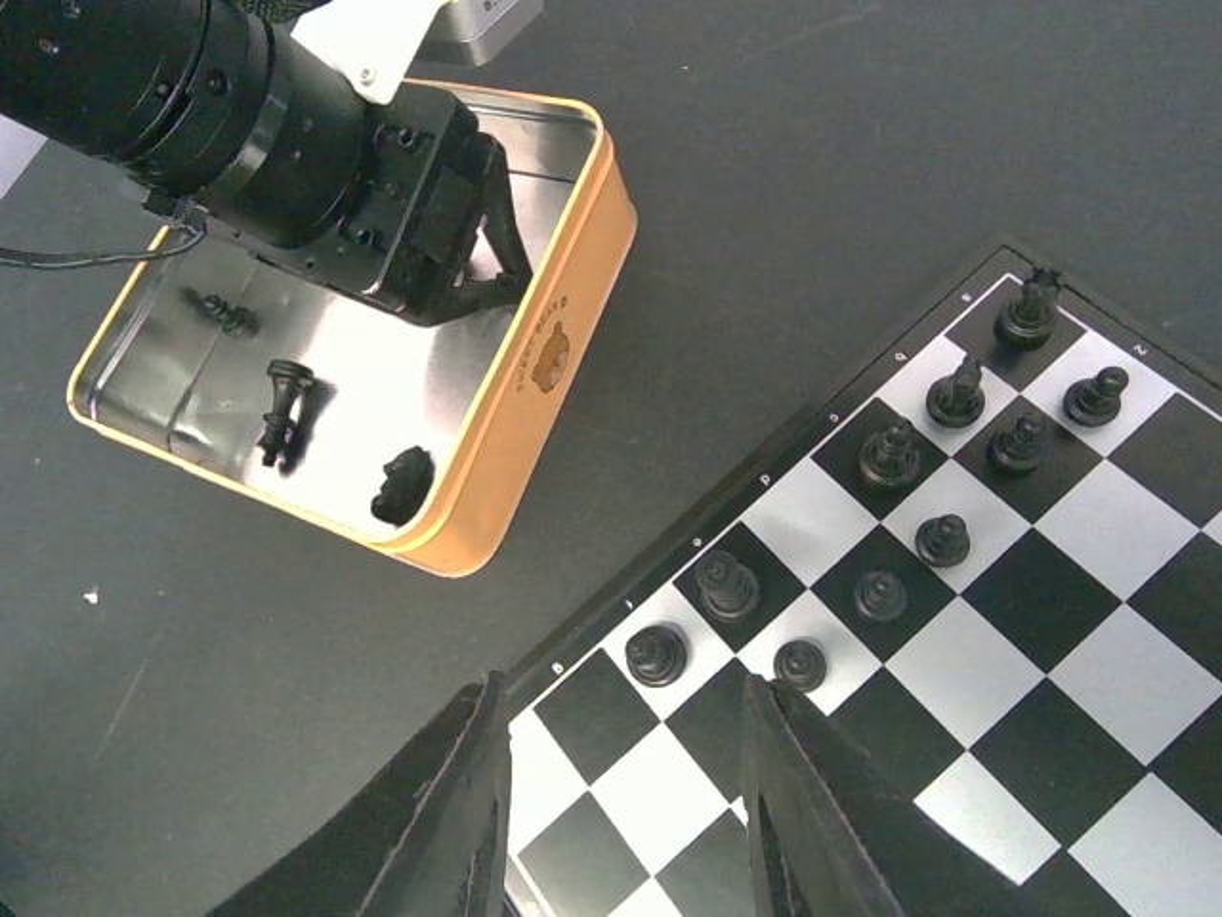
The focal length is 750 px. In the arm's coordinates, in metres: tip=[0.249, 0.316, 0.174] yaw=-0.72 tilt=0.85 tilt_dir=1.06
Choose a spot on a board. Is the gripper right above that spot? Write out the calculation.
Board: pixel (1037, 702)
Spot straight below the gripper: (733, 740)
Offset right in the picture ~ 0.087 m
Offset up in the picture ~ 0.010 m
Picture right, in the arm's axes = (cos(yaw), sin(yaw)) = (cos(-0.72), sin(-0.72)) = (0.752, -0.659)
Picture up, in the arm's axes = (-sin(yaw), cos(yaw)) = (0.659, 0.752)
Move = offset right * picture right + offset up * picture up = 0.087 * (0.752, -0.659) + 0.010 * (0.659, 0.752) = (0.072, -0.050) m
New position = tip + move = (0.249, 0.316) + (0.072, -0.050) = (0.321, 0.266) m
Distance to move = sqrt(0.072**2 + (-0.050)**2) = 0.088 m
Lined up (within 0.02 m)? 0.088 >= 0.02, so no
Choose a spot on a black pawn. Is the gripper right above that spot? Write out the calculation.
Black pawn: pixel (1093, 400)
Spot straight below the gripper: (733, 740)
Offset right in the picture ~ 0.116 m
Offset up in the picture ~ 0.098 m
Picture right, in the arm's axes = (cos(yaw), sin(yaw)) = (cos(-0.72), sin(-0.72)) = (0.752, -0.659)
Picture up, in the arm's axes = (-sin(yaw), cos(yaw)) = (0.659, 0.752)
Move = offset right * picture right + offset up * picture up = 0.116 * (0.752, -0.659) + 0.098 * (0.659, 0.752) = (0.152, -0.003) m
New position = tip + move = (0.249, 0.316) + (0.152, -0.003) = (0.401, 0.313) m
Distance to move = sqrt(0.152**2 + (-0.003)**2) = 0.152 m
Lined up (within 0.02 m)? 0.152 >= 0.02, so no
